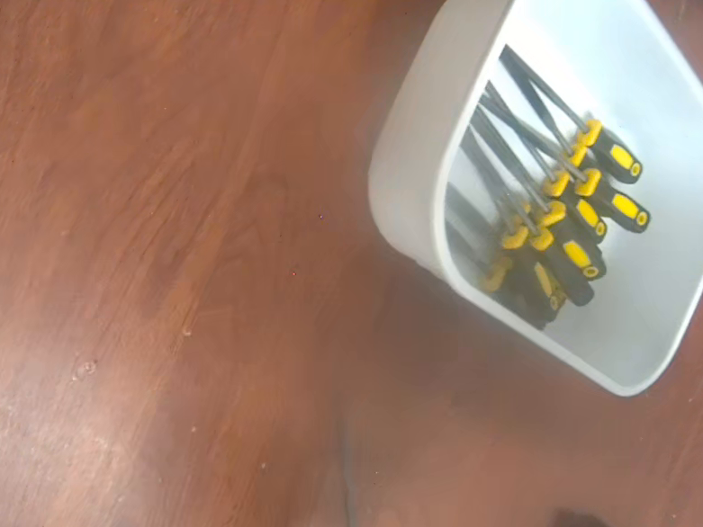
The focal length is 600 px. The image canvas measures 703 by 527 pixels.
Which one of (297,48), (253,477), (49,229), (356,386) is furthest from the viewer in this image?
(356,386)

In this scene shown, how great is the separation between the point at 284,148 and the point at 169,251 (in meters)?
0.071

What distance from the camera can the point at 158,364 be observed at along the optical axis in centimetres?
27.3

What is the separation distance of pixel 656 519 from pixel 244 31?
0.581 m

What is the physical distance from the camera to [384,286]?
34.5 cm

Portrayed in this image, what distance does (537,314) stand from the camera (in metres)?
0.401

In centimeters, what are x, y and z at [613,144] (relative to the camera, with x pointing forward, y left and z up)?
(41.8, -16.8, 7.5)

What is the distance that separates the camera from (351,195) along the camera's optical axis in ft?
1.034

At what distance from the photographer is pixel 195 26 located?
0.794 feet

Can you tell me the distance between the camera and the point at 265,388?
1.026ft

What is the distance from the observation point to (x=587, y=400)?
50.2cm

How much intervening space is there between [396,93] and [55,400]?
21.3cm

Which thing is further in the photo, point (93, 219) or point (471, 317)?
point (471, 317)

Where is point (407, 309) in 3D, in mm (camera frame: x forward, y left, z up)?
(361, -29, -24)

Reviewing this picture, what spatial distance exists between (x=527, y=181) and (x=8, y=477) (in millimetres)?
316

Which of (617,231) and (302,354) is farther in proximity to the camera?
(617,231)

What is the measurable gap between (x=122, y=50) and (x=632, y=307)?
1.163 feet

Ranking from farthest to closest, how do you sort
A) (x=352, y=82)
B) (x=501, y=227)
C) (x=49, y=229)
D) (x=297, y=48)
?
(x=501, y=227) > (x=352, y=82) > (x=297, y=48) > (x=49, y=229)

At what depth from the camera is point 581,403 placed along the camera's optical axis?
0.496 m

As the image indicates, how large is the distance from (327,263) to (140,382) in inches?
4.21

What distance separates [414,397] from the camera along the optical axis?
1.252 feet

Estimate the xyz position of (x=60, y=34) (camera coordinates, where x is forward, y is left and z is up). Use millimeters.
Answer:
(211, 111, 81)
